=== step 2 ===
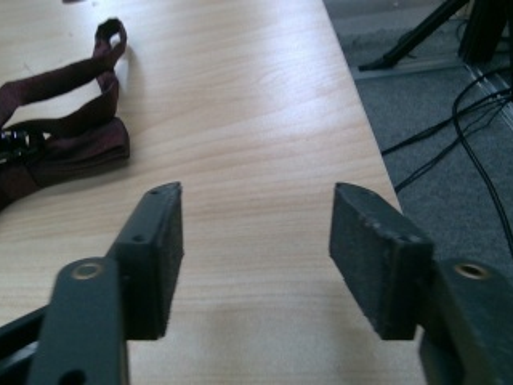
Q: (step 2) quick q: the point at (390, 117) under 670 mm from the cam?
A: No
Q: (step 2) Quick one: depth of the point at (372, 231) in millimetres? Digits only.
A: 79
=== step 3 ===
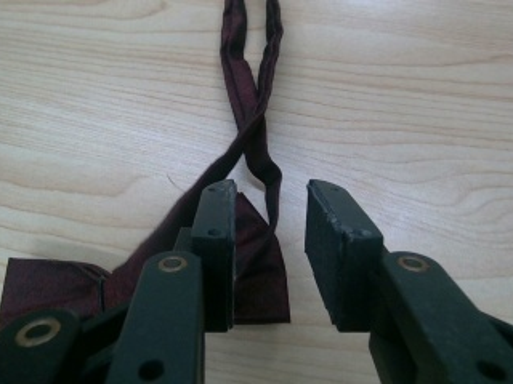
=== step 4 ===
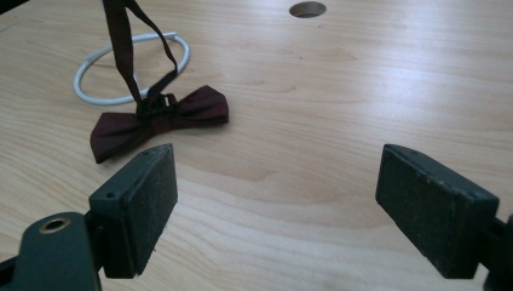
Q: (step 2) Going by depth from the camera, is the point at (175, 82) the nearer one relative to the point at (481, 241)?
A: Yes
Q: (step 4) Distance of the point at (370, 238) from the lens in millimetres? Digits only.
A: 158
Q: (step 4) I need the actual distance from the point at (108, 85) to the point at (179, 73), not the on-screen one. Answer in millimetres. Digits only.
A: 83
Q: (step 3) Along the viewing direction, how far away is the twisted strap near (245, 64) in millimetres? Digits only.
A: 175
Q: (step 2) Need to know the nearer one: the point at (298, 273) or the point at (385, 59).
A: point at (298, 273)
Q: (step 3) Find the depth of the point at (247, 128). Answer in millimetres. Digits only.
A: 162
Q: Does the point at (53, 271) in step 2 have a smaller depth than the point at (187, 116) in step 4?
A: Yes
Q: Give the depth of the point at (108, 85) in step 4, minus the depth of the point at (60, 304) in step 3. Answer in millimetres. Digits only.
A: 159
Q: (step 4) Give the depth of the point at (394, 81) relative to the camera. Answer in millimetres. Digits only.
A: 241
